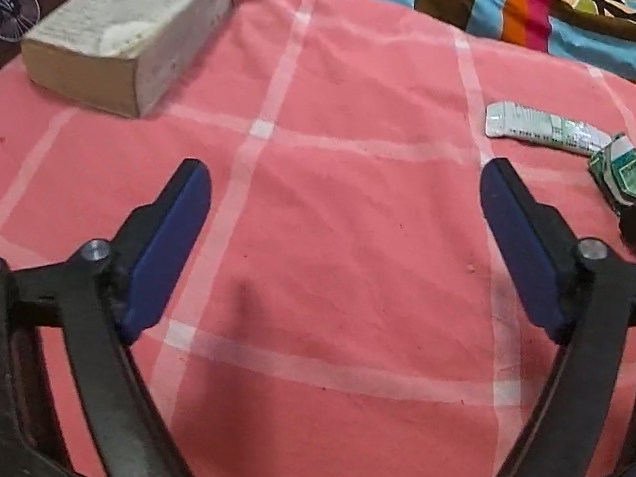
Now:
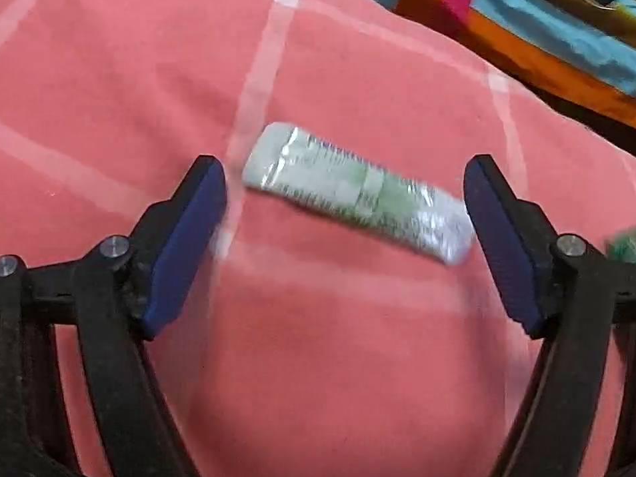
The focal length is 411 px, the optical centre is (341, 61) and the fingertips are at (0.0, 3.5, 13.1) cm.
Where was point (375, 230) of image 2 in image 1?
[566, 145]
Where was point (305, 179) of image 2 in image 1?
[522, 124]
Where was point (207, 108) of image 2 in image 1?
[449, 103]
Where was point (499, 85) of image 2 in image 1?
[598, 74]
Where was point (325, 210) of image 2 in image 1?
[537, 139]
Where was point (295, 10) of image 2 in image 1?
[469, 49]
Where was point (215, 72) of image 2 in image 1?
[443, 85]
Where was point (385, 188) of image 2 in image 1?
[563, 124]
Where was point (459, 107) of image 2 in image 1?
[581, 87]
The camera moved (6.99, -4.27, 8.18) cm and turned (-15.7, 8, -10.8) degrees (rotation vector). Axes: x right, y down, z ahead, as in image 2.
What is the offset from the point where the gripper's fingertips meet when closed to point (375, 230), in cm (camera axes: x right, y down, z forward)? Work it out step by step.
In image 1: (566, 145)
Lens distortion: too large to triangulate
Estimated depth ≈ 11.7 cm
Right of the camera ≈ 1.0 cm
Down from the camera ≈ 5.1 cm
From the fingertips = (right, down, depth) - fingertips = (1.0, 5.1, 11.7) - (0.0, 3.5, 13.1) = (1.0, 1.6, -1.4) cm
Between the fingers? maybe
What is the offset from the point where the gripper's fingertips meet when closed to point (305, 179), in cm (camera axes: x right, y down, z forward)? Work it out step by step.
In image 1: (522, 124)
Lens distortion: too large to triangulate
Estimated depth ≈ 11.9 cm
Right of the camera = (x - centre x) · depth / focal length = (305 - 341) · 11.9 / 411 = -1.0 cm
Down from the camera = (y - centre y) · depth / focal length = (179 - 61) · 11.9 / 411 = 3.4 cm
From the fingertips = (right, down, depth) - fingertips = (-1.0, 3.4, 11.9) - (0.0, 3.5, 13.1) = (-1.0, -0.1, -1.2) cm
Between the fingers? yes
